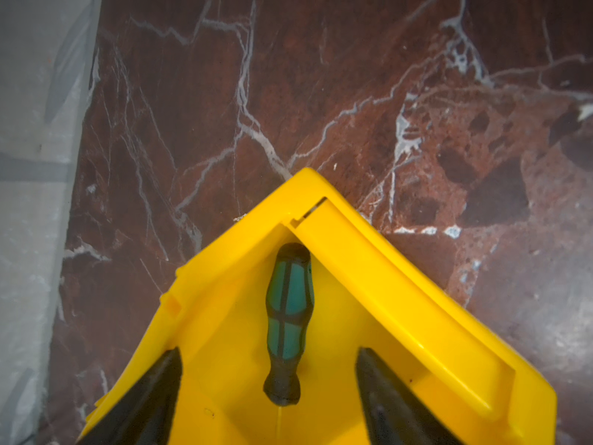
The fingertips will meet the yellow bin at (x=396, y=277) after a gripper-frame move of 46 mm to the right, 30 mm up and 10 mm forward.
